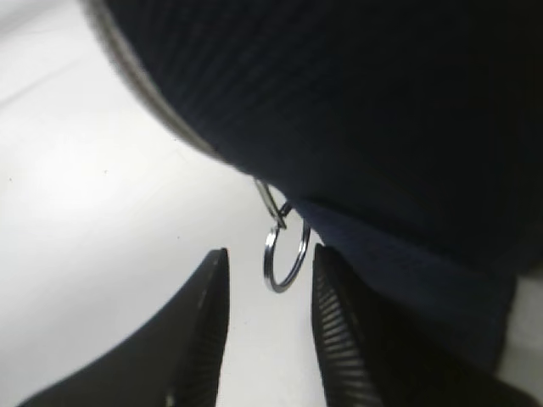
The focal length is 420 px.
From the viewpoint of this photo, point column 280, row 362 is 17.1 cm away.
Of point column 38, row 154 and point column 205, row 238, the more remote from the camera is point column 38, row 154.
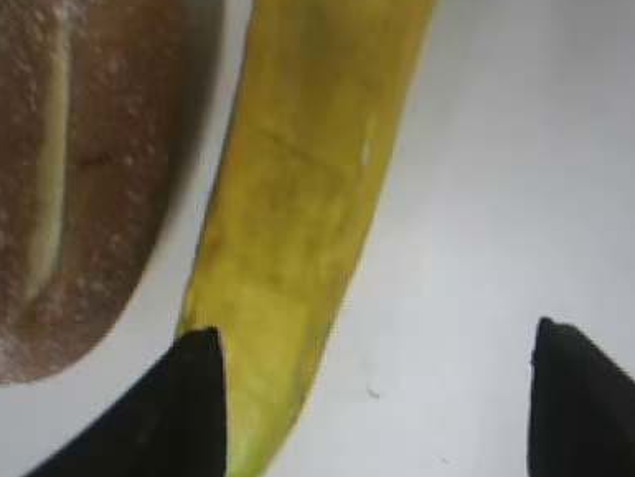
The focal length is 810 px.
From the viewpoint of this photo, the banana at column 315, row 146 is 17.4 cm away.
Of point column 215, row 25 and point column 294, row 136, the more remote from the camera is point column 215, row 25.
